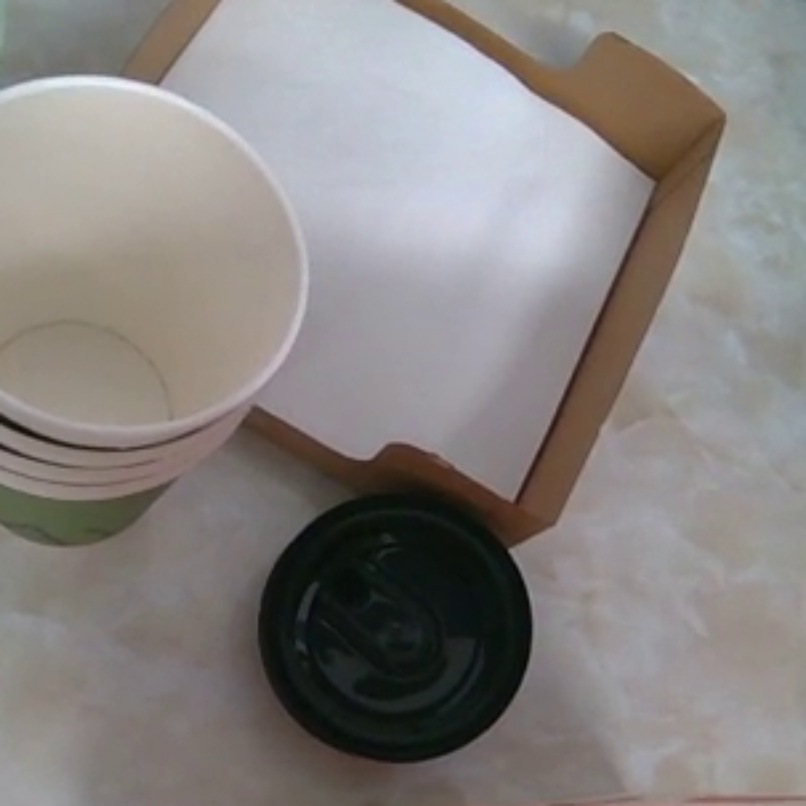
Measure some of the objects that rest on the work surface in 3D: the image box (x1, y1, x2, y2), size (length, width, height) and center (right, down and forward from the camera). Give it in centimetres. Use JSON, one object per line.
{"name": "black plastic lid", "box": [258, 495, 532, 763], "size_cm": [8.6, 8.4, 4.7], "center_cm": [-0.7, 7.9, 35.8]}

